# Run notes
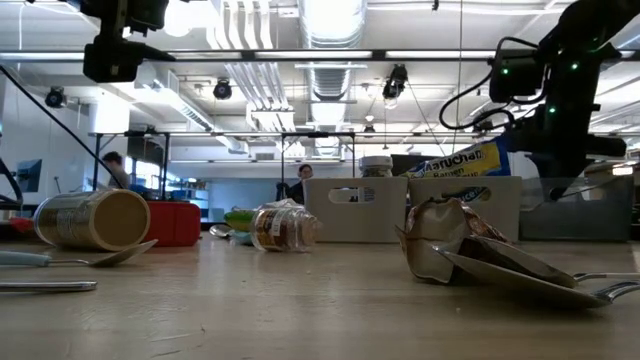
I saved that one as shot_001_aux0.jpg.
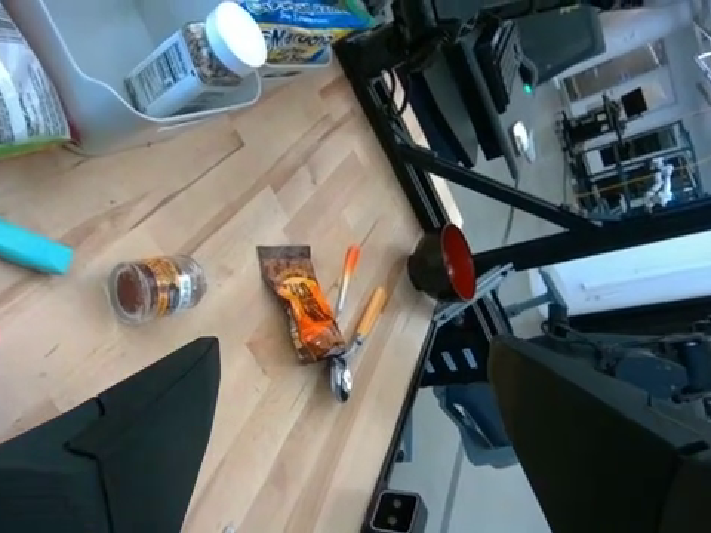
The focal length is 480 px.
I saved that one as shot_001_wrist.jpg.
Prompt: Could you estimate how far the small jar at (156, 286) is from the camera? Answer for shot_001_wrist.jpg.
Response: Roughly 29.4 cm.

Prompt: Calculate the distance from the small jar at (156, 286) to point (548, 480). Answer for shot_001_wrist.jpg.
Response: Roughly 26.2 cm.

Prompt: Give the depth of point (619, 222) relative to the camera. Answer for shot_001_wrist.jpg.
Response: Roughly 67.7 cm.

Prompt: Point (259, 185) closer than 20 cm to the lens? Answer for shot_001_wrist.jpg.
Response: No.

